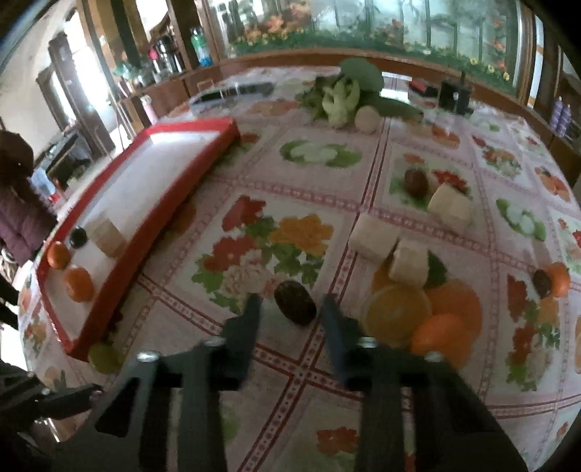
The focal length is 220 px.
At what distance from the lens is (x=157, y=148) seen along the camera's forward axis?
28.5cm

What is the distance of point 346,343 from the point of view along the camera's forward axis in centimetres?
7.5

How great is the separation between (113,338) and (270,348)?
133 millimetres

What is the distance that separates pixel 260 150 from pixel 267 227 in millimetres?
110

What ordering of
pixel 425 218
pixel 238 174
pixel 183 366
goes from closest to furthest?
1. pixel 183 366
2. pixel 425 218
3. pixel 238 174

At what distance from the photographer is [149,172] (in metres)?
0.247

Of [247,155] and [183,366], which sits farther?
[247,155]

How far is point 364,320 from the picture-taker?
11.9 cm

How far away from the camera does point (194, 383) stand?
5.5 cm

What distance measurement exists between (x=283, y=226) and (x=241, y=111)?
259 mm

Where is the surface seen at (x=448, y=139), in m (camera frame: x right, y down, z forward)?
(0.209, -0.133, 0.213)

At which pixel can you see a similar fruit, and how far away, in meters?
[295,303], 0.118 meters

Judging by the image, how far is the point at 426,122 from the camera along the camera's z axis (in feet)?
0.787

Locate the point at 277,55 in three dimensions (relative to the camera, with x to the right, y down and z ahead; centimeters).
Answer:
(-6.1, -99.4, 88.3)

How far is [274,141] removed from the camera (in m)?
0.237

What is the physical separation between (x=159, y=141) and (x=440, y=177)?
395 mm

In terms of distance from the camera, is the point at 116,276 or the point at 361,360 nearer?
the point at 361,360

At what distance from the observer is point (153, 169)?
24.8cm
